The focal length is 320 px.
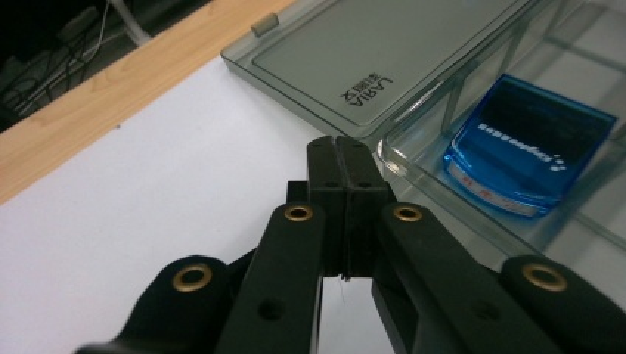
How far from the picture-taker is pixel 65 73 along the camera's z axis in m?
1.388

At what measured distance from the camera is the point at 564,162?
5.03 inches

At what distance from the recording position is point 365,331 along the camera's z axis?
12.9 centimetres

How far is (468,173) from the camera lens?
0.442 ft

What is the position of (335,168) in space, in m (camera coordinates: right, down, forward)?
(0.007, -0.002, 0.096)

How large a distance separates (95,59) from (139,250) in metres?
1.626

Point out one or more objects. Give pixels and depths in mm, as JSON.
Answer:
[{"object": "blue case", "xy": [527, 148], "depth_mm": 134}]

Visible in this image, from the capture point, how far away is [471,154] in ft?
0.447

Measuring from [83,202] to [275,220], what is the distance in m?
0.162

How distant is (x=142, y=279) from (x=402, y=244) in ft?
0.449

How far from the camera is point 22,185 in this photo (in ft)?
0.723

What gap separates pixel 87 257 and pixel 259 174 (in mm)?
97

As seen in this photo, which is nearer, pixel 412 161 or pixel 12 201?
pixel 412 161

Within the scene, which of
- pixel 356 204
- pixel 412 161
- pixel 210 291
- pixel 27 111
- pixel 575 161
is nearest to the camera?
pixel 210 291

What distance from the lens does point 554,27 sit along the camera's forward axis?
0.192m

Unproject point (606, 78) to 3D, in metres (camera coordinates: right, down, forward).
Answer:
(0.159, -0.054, 0.173)

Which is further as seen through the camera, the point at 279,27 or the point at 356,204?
the point at 279,27

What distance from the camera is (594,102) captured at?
0.546 feet
